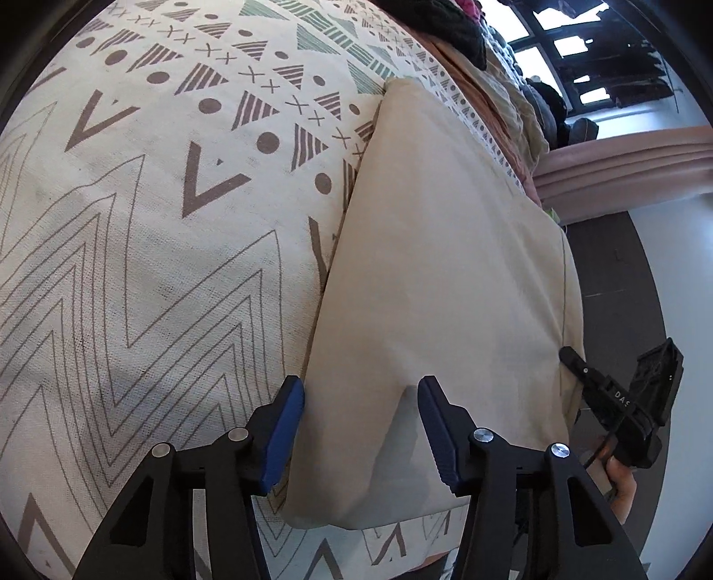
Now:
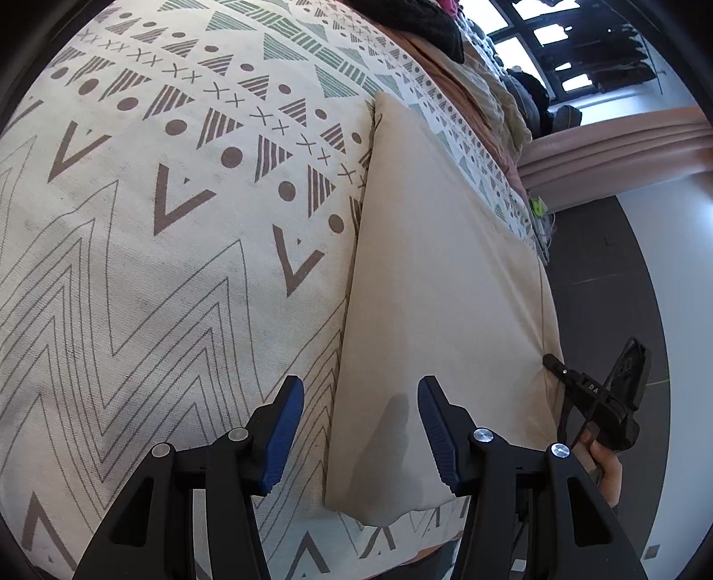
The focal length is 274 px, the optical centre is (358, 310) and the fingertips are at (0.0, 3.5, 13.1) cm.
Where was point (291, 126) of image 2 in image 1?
[327, 118]
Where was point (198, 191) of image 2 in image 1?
[232, 174]
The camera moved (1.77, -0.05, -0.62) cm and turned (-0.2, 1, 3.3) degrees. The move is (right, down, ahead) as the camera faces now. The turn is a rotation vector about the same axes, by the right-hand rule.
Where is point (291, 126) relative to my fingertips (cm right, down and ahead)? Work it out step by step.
In image 1: (327, 118)
Lens distortion: too large to triangulate
Depth by eye: about 18.2 cm
Right of the camera: about -5.4 cm
Down from the camera: about -14.9 cm
Offset = (right, down, depth) - fingertips = (-5.4, -14.9, 18.2) - (0.0, 3.5, 13.1) = (-5.4, -18.4, 5.1) cm
Would closing now pinch that exact spot? no
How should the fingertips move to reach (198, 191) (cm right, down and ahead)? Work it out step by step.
In image 1: (232, 174)
Lens distortion: too large to triangulate
Depth by eye: about 12.4 cm
Right of the camera: about -8.9 cm
Down from the camera: about -6.7 cm
Offset = (right, down, depth) - fingertips = (-8.9, -6.7, 12.4) - (0.0, 3.5, 13.1) = (-8.9, -10.2, -0.7) cm
Would closing now pinch that exact spot? no
